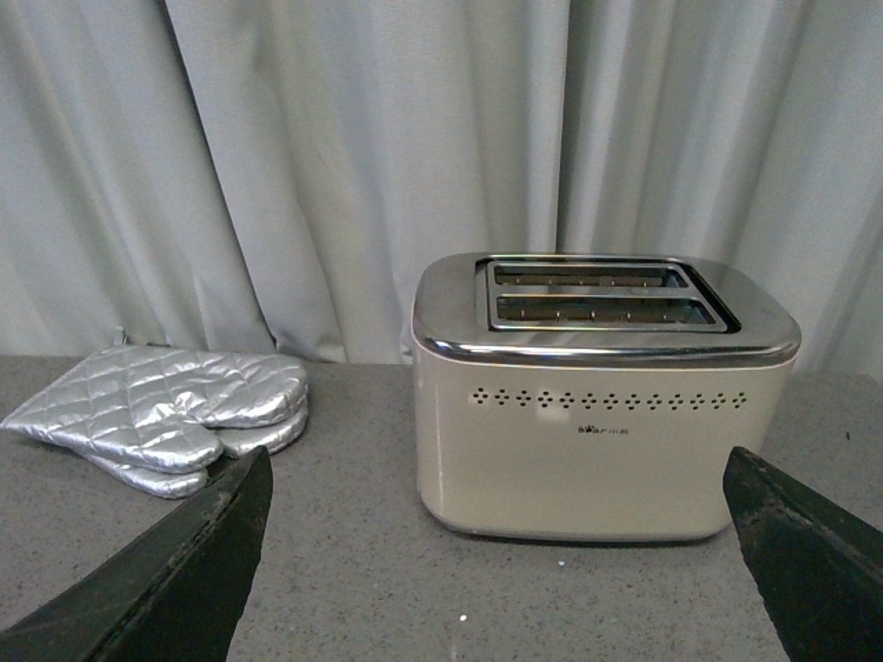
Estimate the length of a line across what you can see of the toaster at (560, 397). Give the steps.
Physical span ≈ 22.9 cm
Edges: (416, 396), (777, 399)
Span in the image = √((777 − 416)² + (399 − 396)²) = 361 px
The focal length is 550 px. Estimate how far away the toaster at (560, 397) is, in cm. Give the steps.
Distance from the camera = focal length × physical span / span in the image = 550 × 22.9 / 361 = 34.9 cm
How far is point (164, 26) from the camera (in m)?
0.46
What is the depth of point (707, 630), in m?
0.36
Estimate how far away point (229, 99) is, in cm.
47.2
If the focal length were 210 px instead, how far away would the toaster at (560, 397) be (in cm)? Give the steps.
Distance from the camera = focal length × physical span / span in the image = 210 × 22.9 / 361 = 13.3 cm
